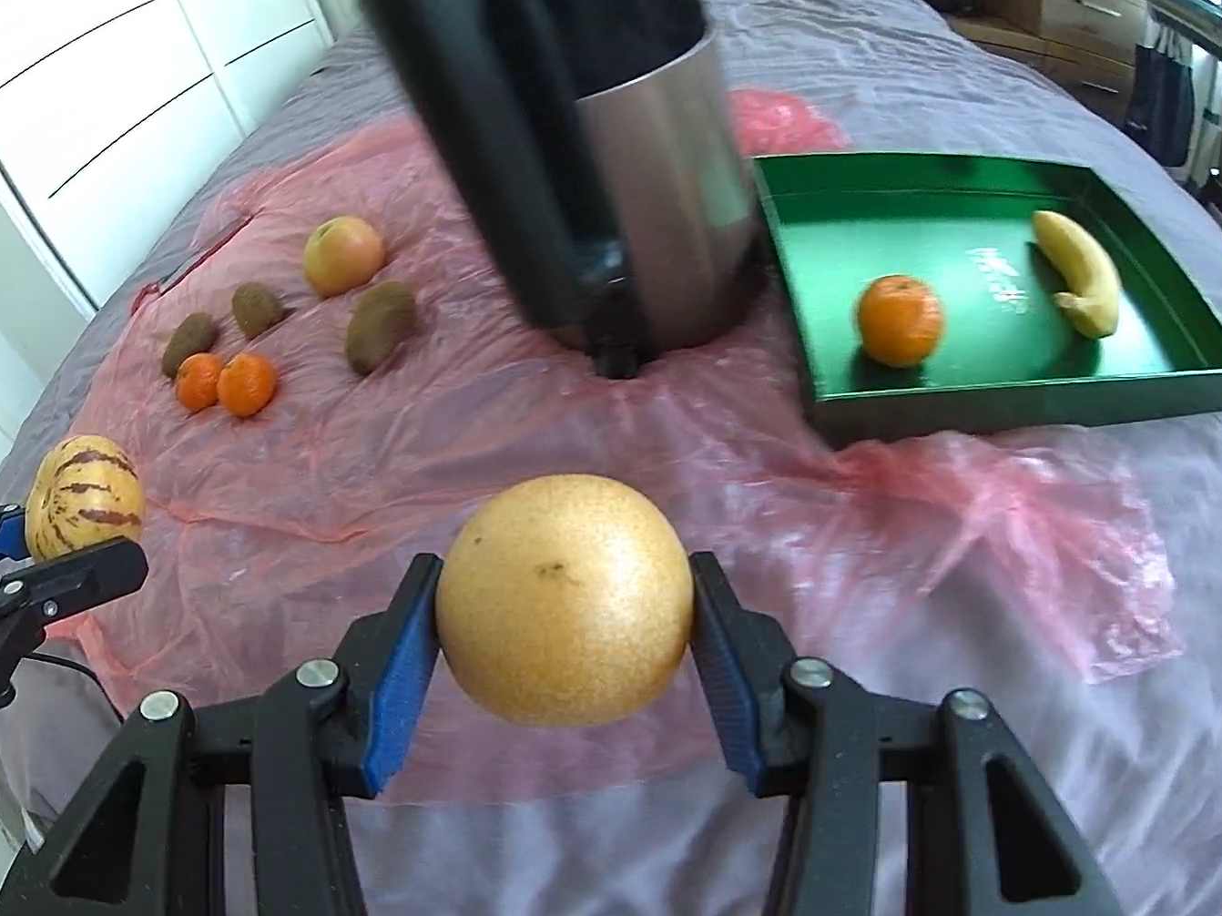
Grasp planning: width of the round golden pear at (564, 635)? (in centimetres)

around 5 cm

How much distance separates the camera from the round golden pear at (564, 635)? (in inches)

around 3 in

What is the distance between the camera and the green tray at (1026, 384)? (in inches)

around 7 in

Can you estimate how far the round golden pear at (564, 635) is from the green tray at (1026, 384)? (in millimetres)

around 213 mm

